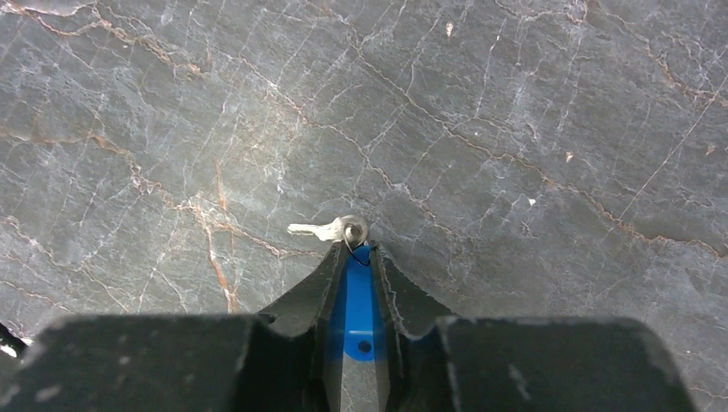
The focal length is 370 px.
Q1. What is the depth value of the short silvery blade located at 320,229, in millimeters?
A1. 157 millimeters

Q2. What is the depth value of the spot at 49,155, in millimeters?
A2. 160 millimeters

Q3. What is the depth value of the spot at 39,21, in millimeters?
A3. 158 millimeters

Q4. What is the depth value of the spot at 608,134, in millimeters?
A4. 153 millimeters

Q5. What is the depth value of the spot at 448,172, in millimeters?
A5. 155 millimeters

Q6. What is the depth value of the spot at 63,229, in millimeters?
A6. 161 millimeters

